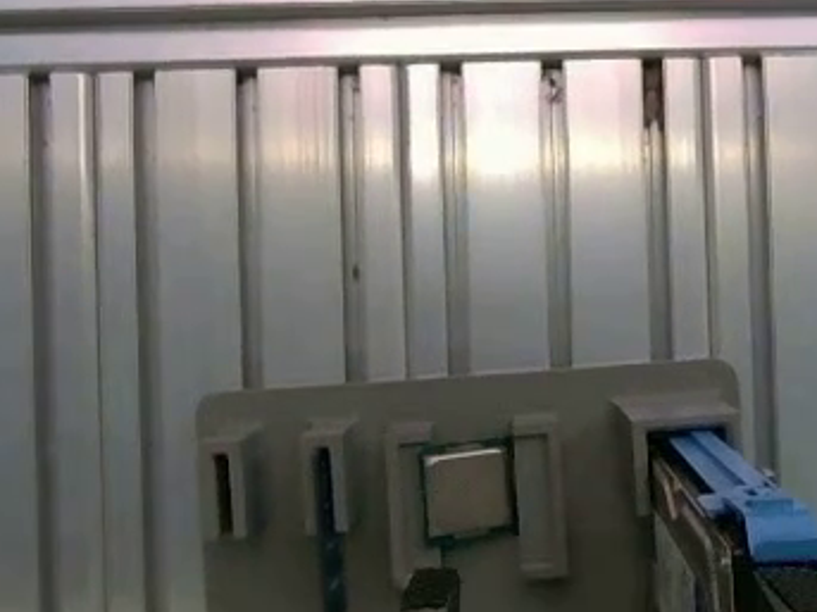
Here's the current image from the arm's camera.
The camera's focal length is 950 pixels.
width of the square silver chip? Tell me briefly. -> About 3.2cm.
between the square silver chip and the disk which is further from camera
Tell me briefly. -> I think the square silver chip.
